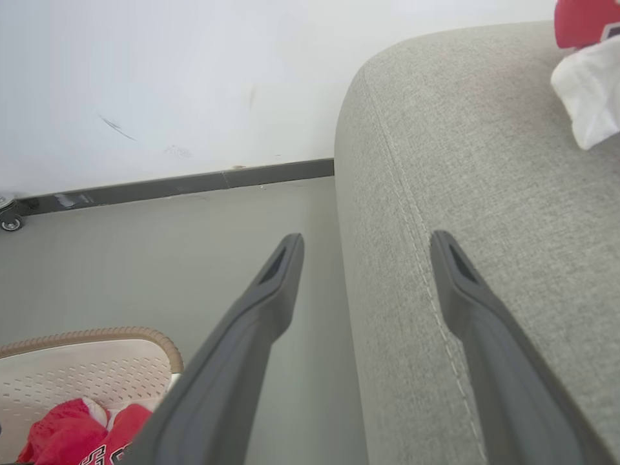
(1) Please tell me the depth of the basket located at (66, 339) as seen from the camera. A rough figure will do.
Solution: around 37 centimeters
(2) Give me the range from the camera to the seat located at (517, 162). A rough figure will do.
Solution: around 14 centimeters
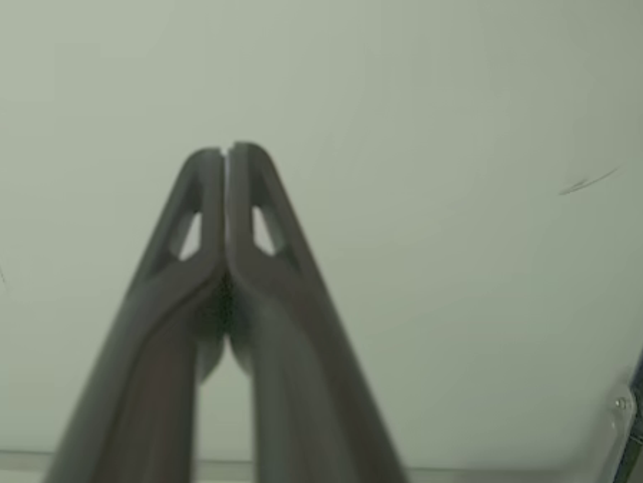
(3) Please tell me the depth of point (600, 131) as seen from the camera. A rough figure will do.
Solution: around 79 centimeters
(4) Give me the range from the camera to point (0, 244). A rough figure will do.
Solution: around 80 centimeters
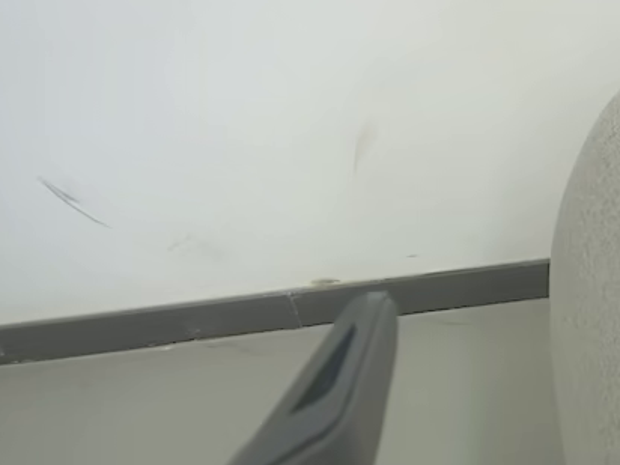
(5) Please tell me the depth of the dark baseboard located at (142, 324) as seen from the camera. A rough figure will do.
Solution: around 80 centimeters
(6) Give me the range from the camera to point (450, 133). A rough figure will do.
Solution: around 64 centimeters
